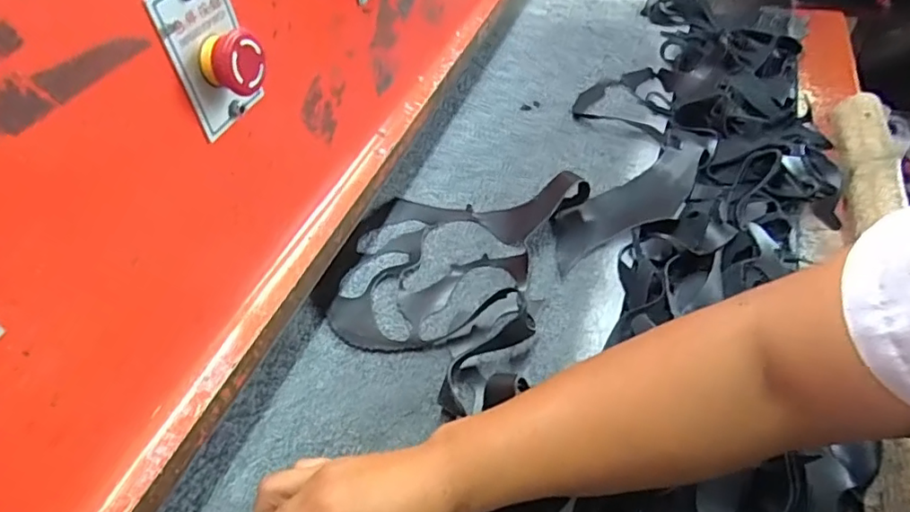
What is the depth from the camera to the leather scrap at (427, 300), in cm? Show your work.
Opposite edges: (341, 339), (569, 171)
Physical span across the view ≈ 26.9 cm
Apparent span = √((569 − 341)² + (339 − 171)²) = 283 px
Focal length ≈ 570 px
Depth = focal length × physical span / apparent span = 570 × 26.9 / 283 = 54.2 cm
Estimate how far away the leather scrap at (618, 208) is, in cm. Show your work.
Opposite edges: (555, 255), (699, 164)
Physical span across the view ≈ 17.1 cm
Apparent span = √((699 − 555)² + (255 − 164)²) = 170 px
Depth = focal length × physical span / apparent span = 570 × 17.1 / 170 = 57.3 cm
